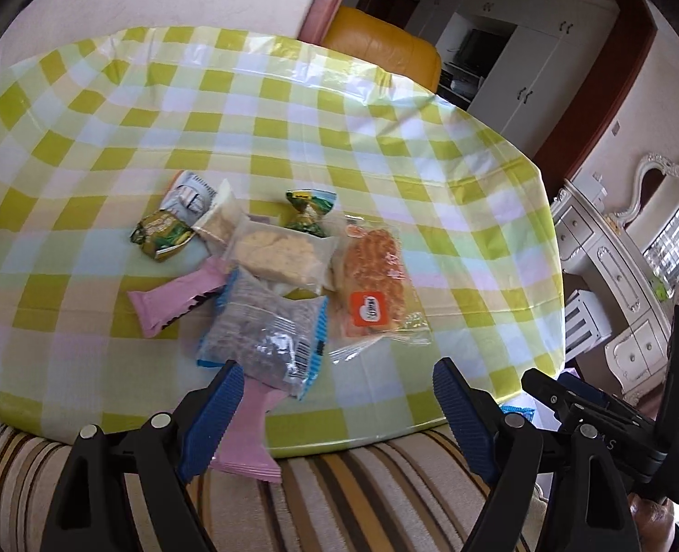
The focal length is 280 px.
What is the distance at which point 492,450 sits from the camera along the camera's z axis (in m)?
0.060

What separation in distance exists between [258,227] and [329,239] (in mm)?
59

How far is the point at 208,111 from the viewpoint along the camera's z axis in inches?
14.78

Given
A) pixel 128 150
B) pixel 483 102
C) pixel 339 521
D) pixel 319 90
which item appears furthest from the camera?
pixel 483 102

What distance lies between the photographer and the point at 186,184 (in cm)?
22.5

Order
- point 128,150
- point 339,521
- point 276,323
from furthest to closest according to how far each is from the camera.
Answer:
point 128,150, point 276,323, point 339,521

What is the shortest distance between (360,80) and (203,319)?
1.843 feet

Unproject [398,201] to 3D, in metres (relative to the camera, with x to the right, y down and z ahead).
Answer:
(0.087, -0.111, 0.406)

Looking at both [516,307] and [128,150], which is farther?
[516,307]

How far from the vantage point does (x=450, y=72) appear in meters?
2.350

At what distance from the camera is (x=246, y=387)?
0.161m

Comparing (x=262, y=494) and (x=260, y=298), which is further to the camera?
(x=260, y=298)

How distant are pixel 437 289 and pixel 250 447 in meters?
0.259

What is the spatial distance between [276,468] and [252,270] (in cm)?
13.7

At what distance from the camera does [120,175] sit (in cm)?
24.9

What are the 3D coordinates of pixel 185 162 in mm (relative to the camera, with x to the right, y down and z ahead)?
(-196, -146, 301)

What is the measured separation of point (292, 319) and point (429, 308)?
6.51 inches

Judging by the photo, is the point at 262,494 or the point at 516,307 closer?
the point at 262,494

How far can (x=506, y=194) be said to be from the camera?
416 millimetres

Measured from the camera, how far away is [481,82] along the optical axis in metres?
1.769

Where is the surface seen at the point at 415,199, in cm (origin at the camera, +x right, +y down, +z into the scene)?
(12.1, -12.2, 42.6)

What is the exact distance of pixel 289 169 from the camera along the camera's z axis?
1.195 feet

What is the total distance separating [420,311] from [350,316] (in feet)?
0.341
